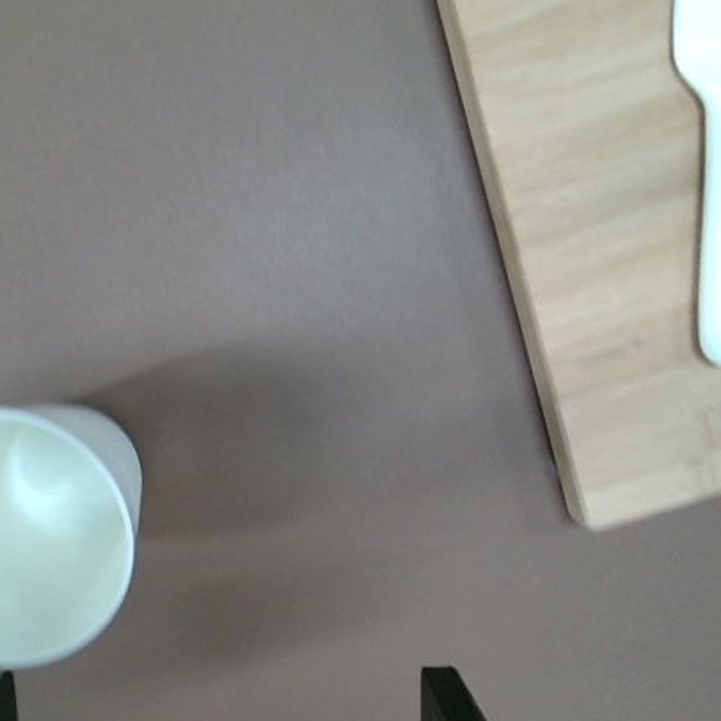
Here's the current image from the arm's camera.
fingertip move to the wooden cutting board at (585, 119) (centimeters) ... right 12, up 16 and forward 9
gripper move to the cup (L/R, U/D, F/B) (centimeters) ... left 9, up 2 and forward 10
